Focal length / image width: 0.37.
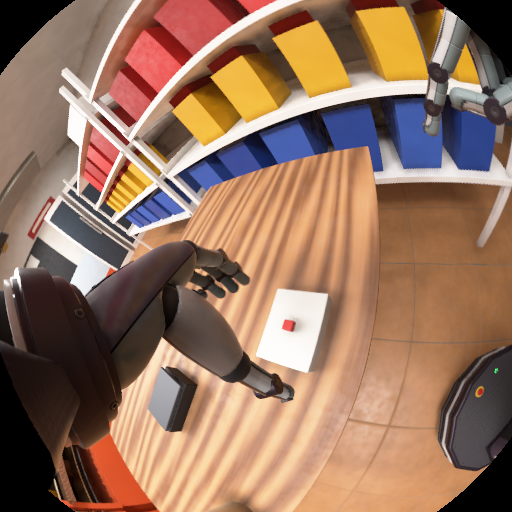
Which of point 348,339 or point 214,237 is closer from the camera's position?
point 348,339

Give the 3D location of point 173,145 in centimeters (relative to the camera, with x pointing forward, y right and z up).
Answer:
(247.9, -132.7, 177.7)

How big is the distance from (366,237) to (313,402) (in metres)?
0.294

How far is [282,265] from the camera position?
1.255 feet

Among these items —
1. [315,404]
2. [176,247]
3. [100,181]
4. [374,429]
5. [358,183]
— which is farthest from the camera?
[100,181]

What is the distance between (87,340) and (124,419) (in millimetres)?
770

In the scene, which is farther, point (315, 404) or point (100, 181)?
point (100, 181)

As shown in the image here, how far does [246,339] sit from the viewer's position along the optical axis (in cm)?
33.5

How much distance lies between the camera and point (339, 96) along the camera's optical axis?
17.15 inches

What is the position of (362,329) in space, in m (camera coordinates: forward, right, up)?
(0.236, 0.159, -0.109)

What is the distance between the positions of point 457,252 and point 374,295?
3.929ft

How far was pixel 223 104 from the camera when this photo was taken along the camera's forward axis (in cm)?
78.7

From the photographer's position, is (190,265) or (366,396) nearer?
(190,265)

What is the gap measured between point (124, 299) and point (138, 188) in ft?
6.455

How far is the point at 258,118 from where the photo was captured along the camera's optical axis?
26.83 inches

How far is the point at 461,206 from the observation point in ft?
2.532

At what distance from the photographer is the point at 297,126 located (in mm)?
650

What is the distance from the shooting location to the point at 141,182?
5.000 feet

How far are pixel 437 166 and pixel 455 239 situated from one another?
2.154 feet

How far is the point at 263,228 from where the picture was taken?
1.559ft

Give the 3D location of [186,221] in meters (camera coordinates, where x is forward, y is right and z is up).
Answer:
(3.008, -1.173, 0.582)

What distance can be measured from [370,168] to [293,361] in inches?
18.19

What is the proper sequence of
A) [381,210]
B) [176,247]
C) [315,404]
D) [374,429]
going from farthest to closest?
1. [381,210]
2. [374,429]
3. [315,404]
4. [176,247]
